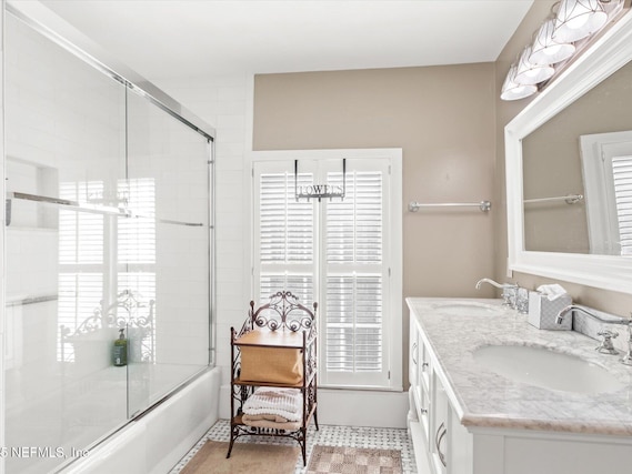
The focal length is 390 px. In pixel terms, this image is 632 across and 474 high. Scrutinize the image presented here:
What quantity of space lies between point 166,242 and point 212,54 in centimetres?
126

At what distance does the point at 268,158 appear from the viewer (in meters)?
2.74

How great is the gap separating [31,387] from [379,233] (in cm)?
202

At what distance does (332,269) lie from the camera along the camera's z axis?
266cm

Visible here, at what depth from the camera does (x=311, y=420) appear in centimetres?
265

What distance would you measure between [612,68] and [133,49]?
8.35ft

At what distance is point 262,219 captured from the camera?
8.99 ft

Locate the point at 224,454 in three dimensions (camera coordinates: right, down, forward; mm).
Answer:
(-538, 1288, 2294)

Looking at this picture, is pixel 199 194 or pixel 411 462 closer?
pixel 411 462

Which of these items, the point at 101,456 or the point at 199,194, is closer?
the point at 101,456

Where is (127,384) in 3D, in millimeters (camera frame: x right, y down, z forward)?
(-990, 775, 2042)

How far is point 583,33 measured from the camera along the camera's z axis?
4.67ft

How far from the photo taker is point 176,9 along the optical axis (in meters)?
2.06

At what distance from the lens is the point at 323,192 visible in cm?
254

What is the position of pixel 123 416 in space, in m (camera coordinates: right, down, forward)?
(-0.94, 0.88, 1.91)

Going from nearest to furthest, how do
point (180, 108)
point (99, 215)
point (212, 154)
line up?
point (99, 215) < point (180, 108) < point (212, 154)

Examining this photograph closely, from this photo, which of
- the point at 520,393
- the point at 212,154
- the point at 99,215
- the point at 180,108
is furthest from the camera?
the point at 212,154

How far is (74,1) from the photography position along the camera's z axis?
1983 mm

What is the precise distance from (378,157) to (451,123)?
55 centimetres

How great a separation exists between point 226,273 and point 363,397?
1.30 m

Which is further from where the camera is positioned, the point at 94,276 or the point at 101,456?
the point at 94,276

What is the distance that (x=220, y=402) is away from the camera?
9.14 ft

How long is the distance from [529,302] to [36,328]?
2174 mm
